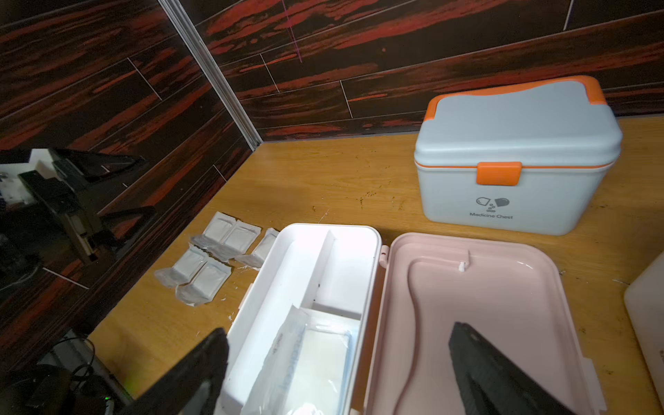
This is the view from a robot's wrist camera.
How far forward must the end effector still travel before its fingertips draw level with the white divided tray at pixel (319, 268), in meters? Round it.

0.17 meters in the pointing direction.

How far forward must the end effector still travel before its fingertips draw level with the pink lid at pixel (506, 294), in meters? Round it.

0.11 meters in the pointing direction.

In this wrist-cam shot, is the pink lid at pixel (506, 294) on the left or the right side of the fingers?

Right, as far as I can tell.

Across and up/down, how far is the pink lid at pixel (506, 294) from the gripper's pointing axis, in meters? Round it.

It's 0.17 meters right and 0.09 meters down in the gripper's frame.

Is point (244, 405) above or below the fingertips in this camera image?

Point (244, 405) appears below the fingertips in the camera image.

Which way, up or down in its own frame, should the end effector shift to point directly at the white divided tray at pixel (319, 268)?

It's down.

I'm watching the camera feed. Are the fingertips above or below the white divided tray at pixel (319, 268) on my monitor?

The fingertips appear below the white divided tray at pixel (319, 268) in the picture.

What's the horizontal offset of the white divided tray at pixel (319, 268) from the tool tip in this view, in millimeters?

Approximately 23 millimeters left.

